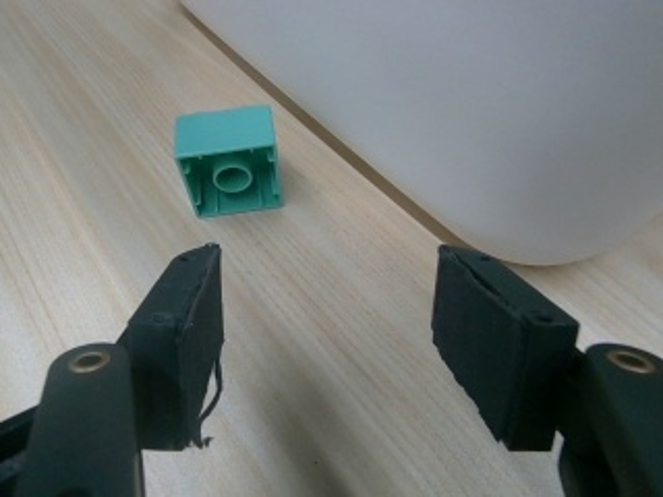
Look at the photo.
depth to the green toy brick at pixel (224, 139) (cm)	14.0
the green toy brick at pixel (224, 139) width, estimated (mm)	32
